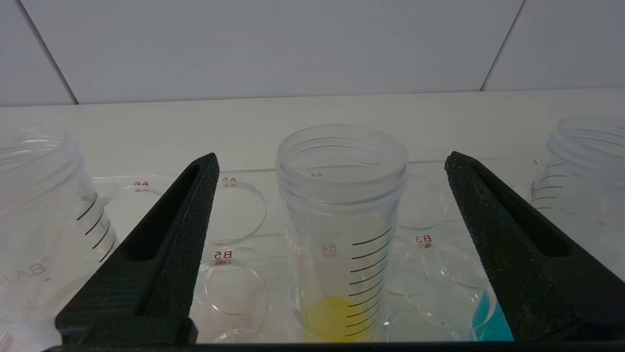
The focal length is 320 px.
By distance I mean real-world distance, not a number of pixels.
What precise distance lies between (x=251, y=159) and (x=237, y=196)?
0.121 ft

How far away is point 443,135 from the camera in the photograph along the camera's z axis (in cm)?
26.5

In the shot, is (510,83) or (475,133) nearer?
(475,133)

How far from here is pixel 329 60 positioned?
0.28m

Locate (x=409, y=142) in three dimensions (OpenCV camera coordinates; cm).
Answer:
(8.2, -2.6, 25.9)

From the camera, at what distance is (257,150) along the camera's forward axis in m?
0.25

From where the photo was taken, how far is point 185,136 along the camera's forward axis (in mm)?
262

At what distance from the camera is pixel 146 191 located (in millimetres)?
222

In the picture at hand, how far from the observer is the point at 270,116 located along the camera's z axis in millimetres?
281

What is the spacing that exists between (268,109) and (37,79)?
0.656 feet

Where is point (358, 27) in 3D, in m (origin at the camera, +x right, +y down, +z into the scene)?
(0.040, -0.119, 0.256)

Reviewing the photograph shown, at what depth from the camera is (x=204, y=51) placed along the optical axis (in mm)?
262

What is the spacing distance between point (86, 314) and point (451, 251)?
0.609ft

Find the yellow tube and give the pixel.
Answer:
(342, 234)

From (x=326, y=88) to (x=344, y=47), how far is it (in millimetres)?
42

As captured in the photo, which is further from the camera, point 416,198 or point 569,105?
point 569,105

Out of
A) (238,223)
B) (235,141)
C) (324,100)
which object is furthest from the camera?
(324,100)

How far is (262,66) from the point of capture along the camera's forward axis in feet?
0.90
